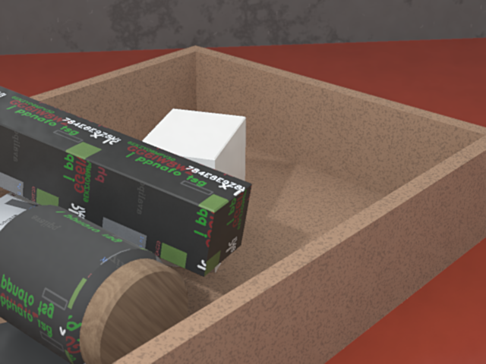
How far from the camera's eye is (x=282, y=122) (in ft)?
2.346

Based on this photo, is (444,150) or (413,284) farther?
(444,150)

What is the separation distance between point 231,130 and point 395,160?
0.148m

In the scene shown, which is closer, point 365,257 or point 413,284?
point 365,257

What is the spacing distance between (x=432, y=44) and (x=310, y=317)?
655mm

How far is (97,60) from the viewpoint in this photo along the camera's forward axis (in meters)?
0.969

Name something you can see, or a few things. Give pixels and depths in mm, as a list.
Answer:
- jar (84, 287): 428 mm

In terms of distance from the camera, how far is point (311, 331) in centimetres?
46.4

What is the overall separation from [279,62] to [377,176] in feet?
1.096

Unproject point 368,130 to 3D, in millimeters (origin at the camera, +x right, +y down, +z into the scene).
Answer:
(96, -39, 659)

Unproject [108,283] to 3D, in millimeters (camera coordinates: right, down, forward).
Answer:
(-66, 50, 427)

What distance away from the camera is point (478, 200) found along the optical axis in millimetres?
587

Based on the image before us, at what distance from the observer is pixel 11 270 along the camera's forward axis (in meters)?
0.457

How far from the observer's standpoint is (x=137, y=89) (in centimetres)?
71.6

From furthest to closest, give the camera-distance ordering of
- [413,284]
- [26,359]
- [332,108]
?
[332,108], [413,284], [26,359]

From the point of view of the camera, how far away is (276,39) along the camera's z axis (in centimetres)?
102.5

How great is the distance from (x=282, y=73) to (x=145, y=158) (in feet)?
0.763

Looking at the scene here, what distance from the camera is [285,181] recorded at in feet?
2.260
